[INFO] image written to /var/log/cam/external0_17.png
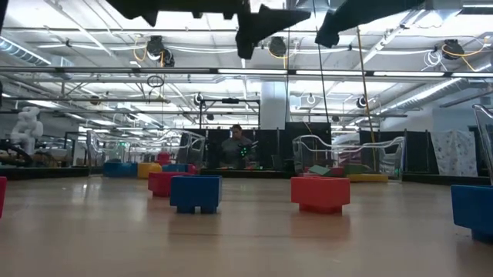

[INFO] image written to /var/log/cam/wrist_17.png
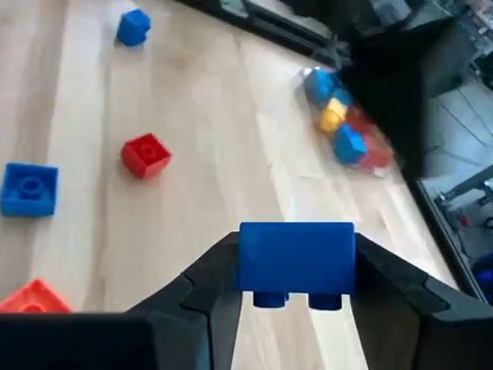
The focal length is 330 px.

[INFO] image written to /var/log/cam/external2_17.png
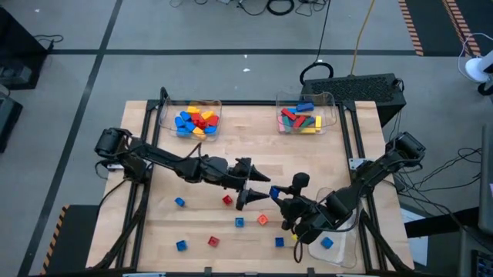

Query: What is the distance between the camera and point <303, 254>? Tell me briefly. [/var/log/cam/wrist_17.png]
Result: In camera coordinates, point <303, 254> has a depth of 3.5 in.
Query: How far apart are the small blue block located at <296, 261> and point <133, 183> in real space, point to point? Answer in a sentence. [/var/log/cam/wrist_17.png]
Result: Point <133, 183> lies at a distance from the small blue block located at <296, 261> of about 9.8 in.
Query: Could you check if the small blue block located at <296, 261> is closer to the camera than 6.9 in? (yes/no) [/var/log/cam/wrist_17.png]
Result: Yes.
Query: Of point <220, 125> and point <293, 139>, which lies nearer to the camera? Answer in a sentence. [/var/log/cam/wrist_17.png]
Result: Looking at point <220, 125> and point <293, 139>, what sits nearer the lens is point <220, 125>.
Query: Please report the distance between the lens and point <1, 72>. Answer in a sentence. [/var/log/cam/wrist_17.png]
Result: Seen from the camera, point <1, 72> lies at a depth of 12.1 in.
